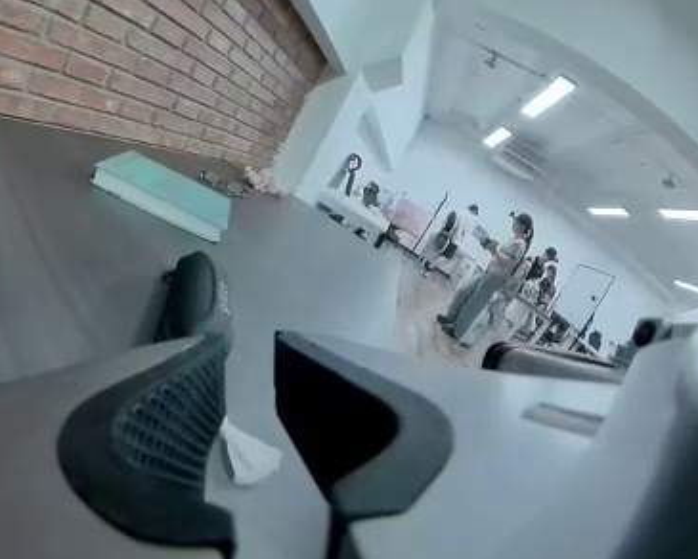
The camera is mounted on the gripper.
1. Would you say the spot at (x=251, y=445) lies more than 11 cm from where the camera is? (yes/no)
yes
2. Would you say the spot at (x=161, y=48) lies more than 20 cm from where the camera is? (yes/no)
yes
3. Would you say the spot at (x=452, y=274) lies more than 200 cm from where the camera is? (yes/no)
yes
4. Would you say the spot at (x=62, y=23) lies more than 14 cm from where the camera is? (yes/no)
yes
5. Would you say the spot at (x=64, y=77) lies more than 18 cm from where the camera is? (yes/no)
yes
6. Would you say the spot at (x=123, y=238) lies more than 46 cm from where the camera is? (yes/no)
no
